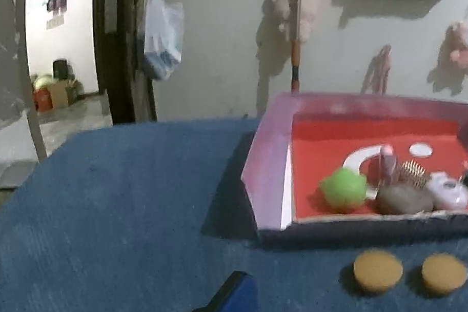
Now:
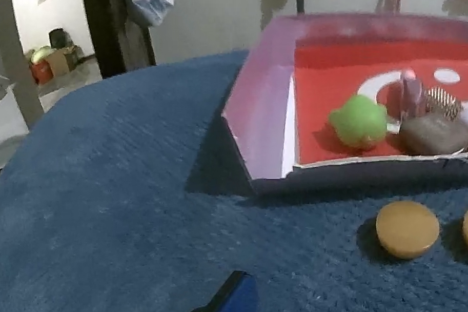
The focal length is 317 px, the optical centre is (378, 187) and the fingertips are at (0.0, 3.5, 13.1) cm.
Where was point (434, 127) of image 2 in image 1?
[404, 194]
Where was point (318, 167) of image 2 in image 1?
[310, 222]
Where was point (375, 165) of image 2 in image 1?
[355, 223]
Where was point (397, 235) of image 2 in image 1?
[371, 275]
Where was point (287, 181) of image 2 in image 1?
[285, 232]
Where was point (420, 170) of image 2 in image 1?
[390, 227]
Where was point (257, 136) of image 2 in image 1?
[262, 195]
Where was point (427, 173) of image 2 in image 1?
[396, 230]
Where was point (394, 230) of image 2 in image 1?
[368, 271]
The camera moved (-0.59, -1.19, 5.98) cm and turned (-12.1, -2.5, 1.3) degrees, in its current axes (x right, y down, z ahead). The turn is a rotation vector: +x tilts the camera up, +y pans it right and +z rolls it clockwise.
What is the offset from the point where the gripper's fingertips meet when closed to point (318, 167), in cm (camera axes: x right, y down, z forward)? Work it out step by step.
Match in image 1: (310, 222)
Lens distortion: too large to triangulate
Depth ≈ 18.4 cm
Right of the camera = (x − centre x) × depth ÷ focal length = (318 − 378) × 18.4 ÷ 317 = -3.5 cm
Down from the camera = (y − centre y) × depth ÷ focal length = (167 − 187) × 18.4 ÷ 317 = -1.2 cm
From the fingertips = (right, down, depth) − fingertips = (-3.5, -1.2, 18.4) − (0.0, 3.5, 13.1) = (-3.5, -4.7, 5.3) cm
Between the fingers? no
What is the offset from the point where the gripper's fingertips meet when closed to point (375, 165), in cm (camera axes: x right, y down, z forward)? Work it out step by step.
Match in image 1: (355, 223)
Lens distortion: small
Without the rotation = (355, 223) rotated by (12.1, 2.5, -1.3) degrees = (369, 156)
Shift in y = 156 − 165 = -9 px, too small to triangulate
Depth ≈ 19.2 cm
Right of the camera = (x − centre x) × depth ÷ focal length = (375 − 378) × 19.2 ÷ 317 = -0.2 cm
Down from the camera = (y − centre y) × depth ÷ focal length = (165 − 187) × 19.2 ÷ 317 = -1.3 cm
From the fingertips = (right, down, depth) − fingertips = (-0.2, -1.3, 19.2) − (0.0, 3.5, 13.1) = (-0.2, -4.8, 6.1) cm
Between the fingers? no
